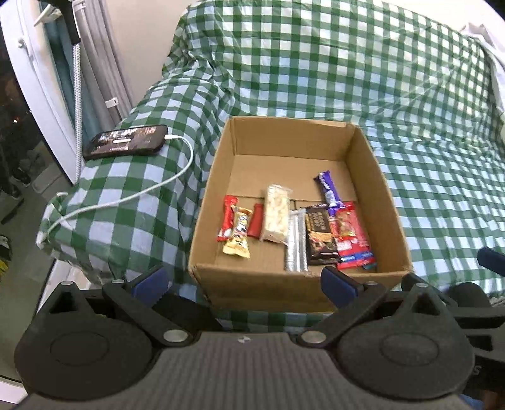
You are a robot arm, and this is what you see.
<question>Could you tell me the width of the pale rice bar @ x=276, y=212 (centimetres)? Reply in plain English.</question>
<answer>Roughly 4.2 cm.</answer>
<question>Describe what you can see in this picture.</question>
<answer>An open cardboard box holding several wrapped snacks sits on a green and white checked cloth, with a phone plugged into a white cable to its left and black gripper parts in the foreground.</answer>
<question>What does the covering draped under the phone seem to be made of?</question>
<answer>Fabric</answer>
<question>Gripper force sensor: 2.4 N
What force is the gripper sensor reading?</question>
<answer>2.4 N</answer>
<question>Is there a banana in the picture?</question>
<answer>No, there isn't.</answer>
